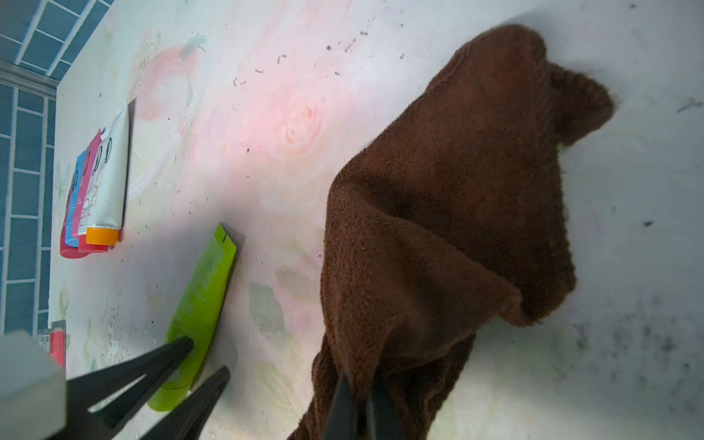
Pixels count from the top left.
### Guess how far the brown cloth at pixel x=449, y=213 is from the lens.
10.6 cm

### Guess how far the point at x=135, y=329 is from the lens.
29.5 cm

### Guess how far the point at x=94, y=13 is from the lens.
42.3 cm

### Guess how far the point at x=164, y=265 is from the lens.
26.8 cm

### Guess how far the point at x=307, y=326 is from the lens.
16.5 cm

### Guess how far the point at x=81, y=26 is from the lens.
44.8 cm

